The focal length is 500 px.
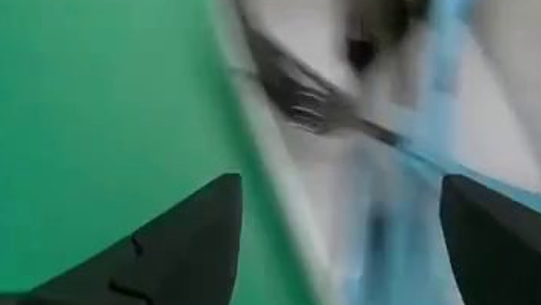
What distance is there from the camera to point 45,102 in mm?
222

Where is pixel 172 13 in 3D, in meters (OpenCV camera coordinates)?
(-0.046, -0.066, 0.237)

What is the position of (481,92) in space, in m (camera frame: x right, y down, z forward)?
(0.103, -0.029, 0.239)

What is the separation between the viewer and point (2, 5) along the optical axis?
228 mm

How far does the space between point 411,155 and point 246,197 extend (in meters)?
0.073

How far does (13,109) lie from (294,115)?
0.407 feet

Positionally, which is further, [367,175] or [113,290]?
[367,175]

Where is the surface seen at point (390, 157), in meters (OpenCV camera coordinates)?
(0.050, 0.002, 0.209)

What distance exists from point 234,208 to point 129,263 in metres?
0.030

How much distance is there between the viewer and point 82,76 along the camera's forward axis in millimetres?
226

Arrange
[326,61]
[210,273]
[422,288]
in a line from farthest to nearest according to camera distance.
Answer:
1. [326,61]
2. [422,288]
3. [210,273]

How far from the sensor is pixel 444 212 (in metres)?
0.104

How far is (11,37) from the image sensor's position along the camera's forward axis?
0.226 metres

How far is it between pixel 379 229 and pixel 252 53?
0.095m

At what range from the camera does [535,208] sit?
229 mm

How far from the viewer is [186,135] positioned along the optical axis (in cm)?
22.6

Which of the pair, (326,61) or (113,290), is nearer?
(113,290)

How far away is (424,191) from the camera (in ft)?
0.682

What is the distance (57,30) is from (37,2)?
0.017 meters

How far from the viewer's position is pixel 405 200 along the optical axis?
0.208 m

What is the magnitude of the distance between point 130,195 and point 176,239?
14.9 centimetres

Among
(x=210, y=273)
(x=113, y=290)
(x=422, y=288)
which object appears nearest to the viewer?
(x=113, y=290)

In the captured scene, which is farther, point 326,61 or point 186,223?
point 326,61
